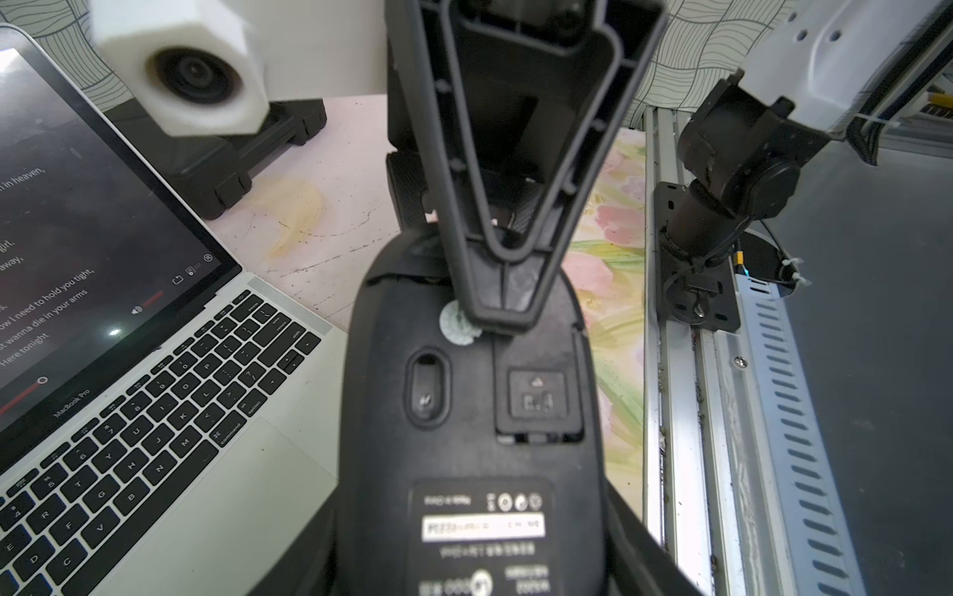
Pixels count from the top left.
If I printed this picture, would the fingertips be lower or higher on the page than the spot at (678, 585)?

higher

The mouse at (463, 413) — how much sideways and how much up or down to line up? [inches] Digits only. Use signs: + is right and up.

[-0.1, 1.4]

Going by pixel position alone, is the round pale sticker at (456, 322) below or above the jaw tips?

above

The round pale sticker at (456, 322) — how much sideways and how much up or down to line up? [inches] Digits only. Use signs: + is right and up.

[-0.1, 1.9]

